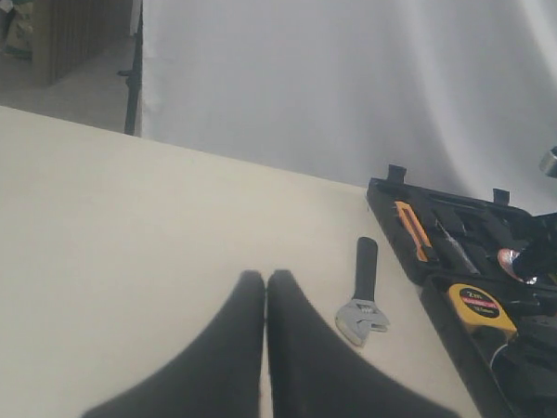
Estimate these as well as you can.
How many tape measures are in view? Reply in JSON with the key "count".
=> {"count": 1}
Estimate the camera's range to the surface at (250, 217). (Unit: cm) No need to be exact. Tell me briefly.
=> Its depth is about 49 cm.
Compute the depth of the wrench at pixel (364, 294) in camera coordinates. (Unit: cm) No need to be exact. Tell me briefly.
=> I'd estimate 42 cm.
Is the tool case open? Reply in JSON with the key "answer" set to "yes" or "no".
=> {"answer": "yes"}
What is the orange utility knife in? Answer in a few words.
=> The black tool case
